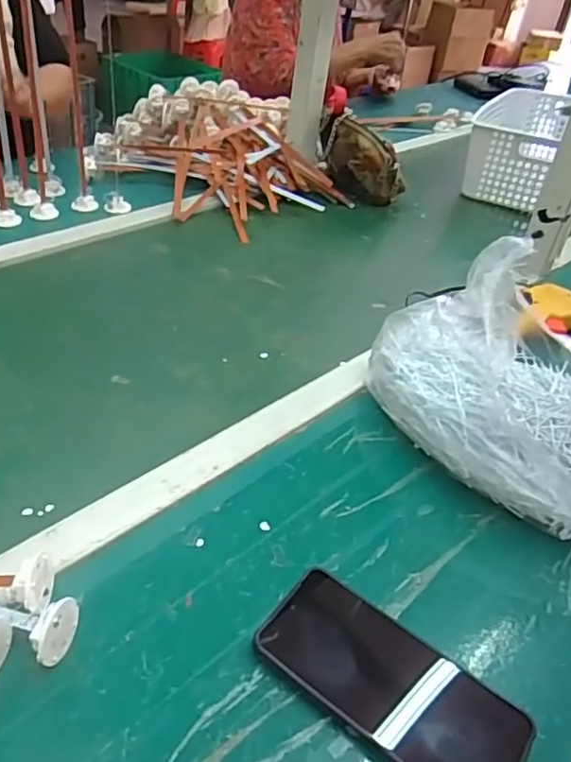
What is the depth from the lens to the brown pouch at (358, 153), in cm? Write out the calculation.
Opposite edges: (322, 129), (404, 192)
Physical size parallel to the image plane ≈ 17.3 cm
Size in pixels = sqrt((404 - 322)^2 + (192 - 129)^2) = 103 px
Focal length ≈ 610 px
Distance = focal length * physical size / size in pixels = 610 * 17.3 / 103 = 102.5 cm
